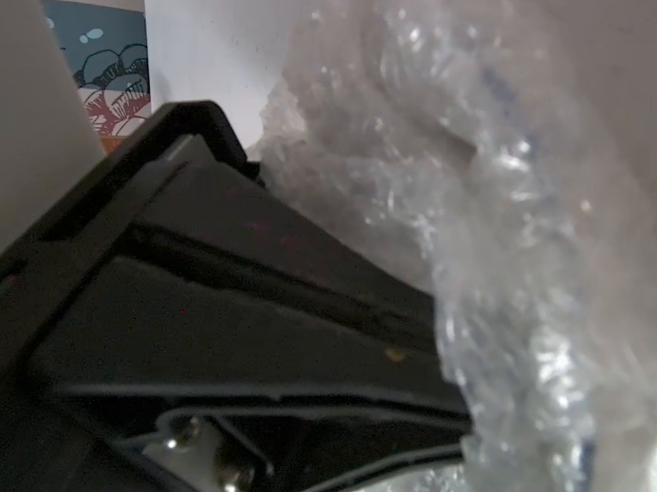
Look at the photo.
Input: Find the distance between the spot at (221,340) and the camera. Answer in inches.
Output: 3.1 inches
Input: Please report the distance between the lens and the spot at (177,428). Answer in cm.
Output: 8.4 centimeters
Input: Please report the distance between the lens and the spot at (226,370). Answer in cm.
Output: 7.5 centimeters
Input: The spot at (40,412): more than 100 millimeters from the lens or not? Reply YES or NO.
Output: NO
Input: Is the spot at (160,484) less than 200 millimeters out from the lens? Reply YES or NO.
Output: YES
